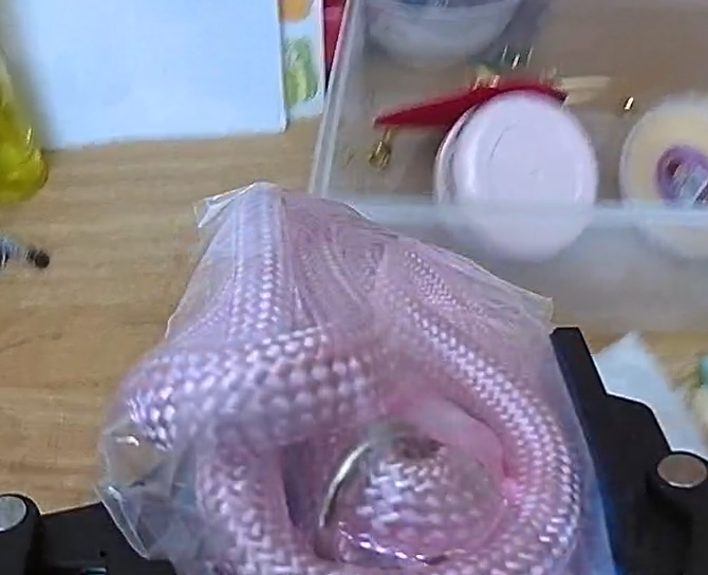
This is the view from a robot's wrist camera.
the surface at [103, 350] to the surface at [625, 11] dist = 0.284 m
the surface at [595, 37] z distance from camera = 0.294 m
dist the surface at [592, 279] to the surface at [376, 357] = 0.145 m
